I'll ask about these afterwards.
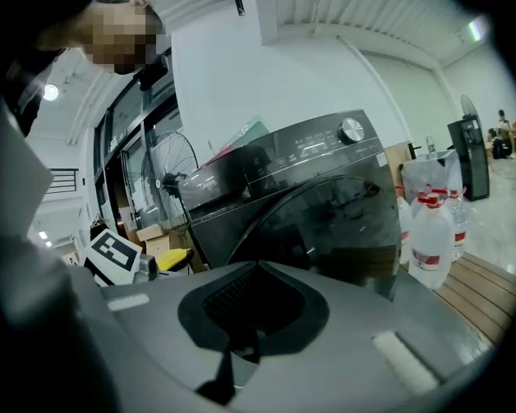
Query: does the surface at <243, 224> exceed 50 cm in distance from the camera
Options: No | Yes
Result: No
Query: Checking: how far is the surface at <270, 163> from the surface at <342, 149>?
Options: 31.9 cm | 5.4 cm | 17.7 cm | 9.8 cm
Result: 17.7 cm
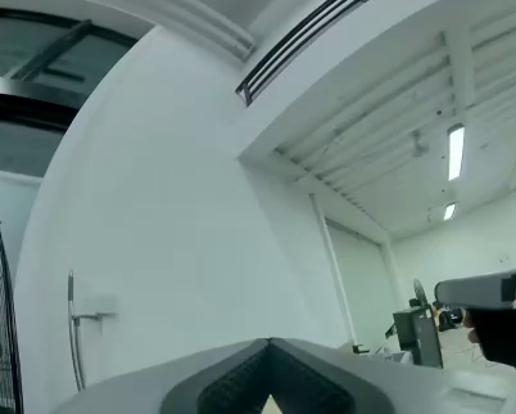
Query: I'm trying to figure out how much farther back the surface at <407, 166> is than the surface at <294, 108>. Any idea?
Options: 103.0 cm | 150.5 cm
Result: 103.0 cm
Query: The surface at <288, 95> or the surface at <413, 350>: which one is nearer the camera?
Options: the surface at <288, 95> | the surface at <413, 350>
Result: the surface at <288, 95>
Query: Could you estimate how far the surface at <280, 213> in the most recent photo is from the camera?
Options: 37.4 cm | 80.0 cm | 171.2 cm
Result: 171.2 cm
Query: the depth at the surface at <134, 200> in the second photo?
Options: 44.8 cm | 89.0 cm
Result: 89.0 cm
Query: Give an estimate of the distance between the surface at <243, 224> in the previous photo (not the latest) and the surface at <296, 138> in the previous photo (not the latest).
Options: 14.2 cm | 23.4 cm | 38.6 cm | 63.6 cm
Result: 23.4 cm
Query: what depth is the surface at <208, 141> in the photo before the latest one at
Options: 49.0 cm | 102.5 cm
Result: 102.5 cm
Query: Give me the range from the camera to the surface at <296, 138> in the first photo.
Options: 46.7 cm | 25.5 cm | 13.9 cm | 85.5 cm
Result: 25.5 cm
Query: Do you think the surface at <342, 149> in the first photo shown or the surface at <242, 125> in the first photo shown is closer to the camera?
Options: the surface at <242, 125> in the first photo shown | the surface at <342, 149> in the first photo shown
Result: the surface at <342, 149> in the first photo shown
